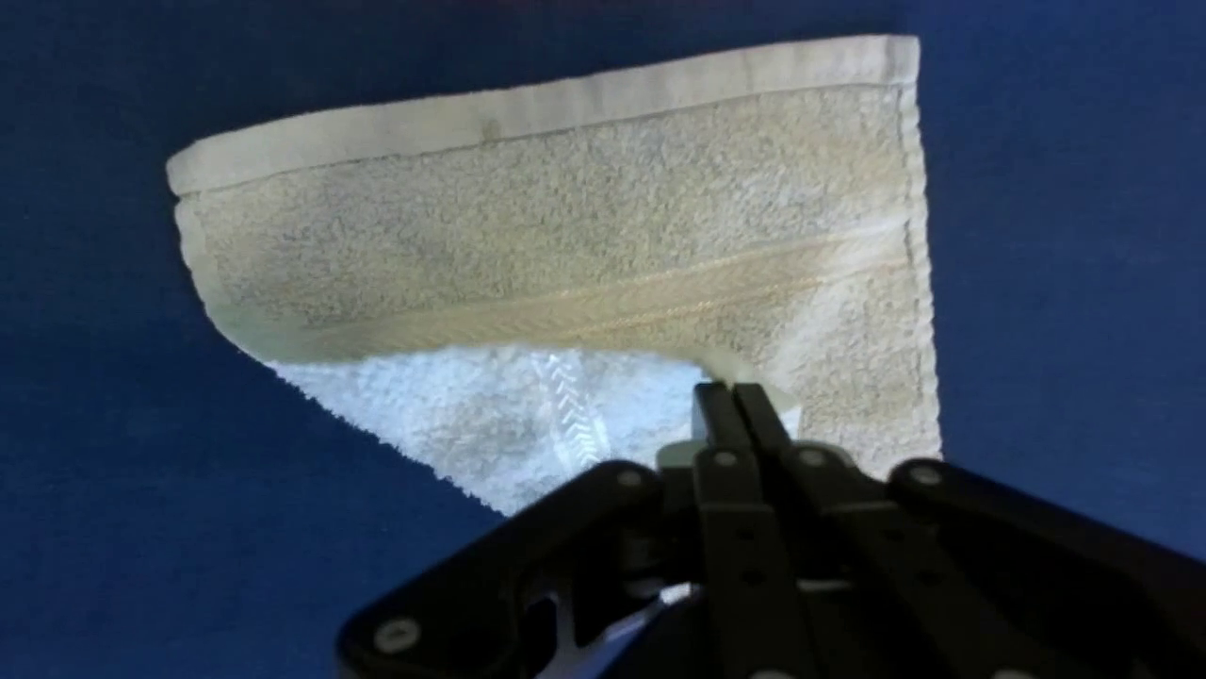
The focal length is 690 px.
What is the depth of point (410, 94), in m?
0.208
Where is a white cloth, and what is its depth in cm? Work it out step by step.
Location: (492, 260)
Edge pixels: (213, 322), (926, 249)
Apparent size = √((926 - 213)² + (322 - 249)²) = 717 px
True size ≈ 23.4 cm
Distance from the camera = focal length × true size / apparent size = 690 × 23.4 / 717 = 22.5 cm
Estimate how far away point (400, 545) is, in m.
0.235
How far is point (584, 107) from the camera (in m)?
0.215
